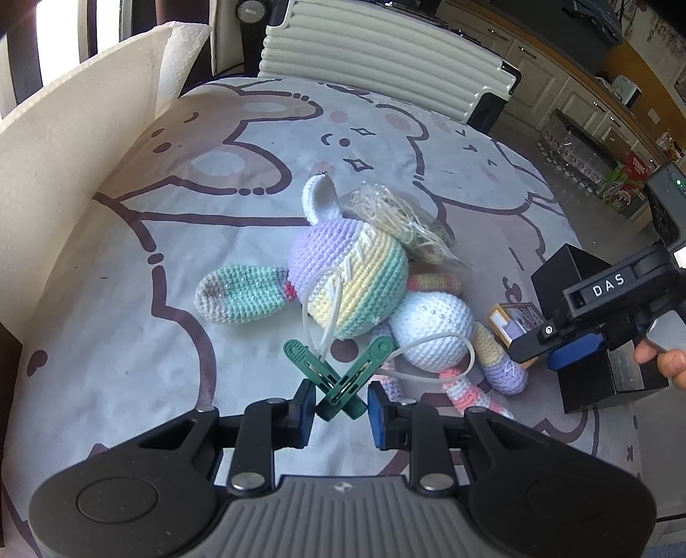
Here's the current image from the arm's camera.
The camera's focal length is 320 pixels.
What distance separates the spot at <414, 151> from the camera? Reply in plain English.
Maybe 41.6cm.

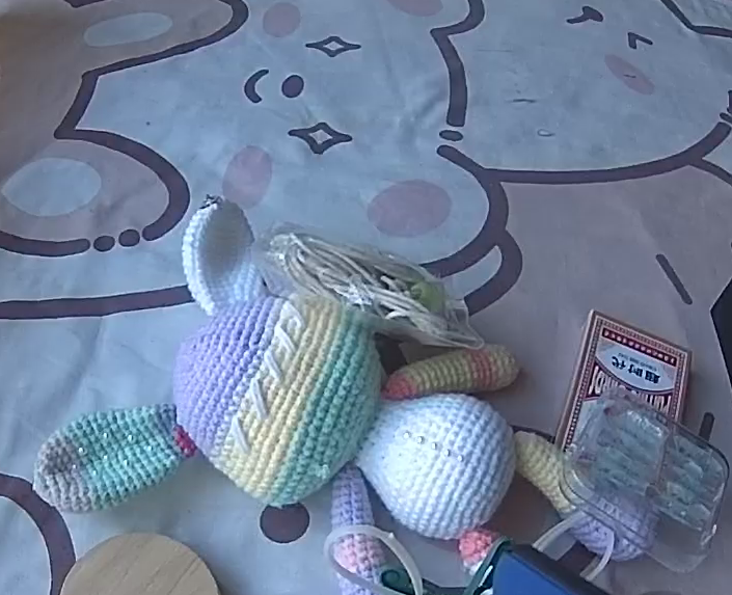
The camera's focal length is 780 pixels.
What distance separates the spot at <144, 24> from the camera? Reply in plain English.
Maybe 53.8cm.

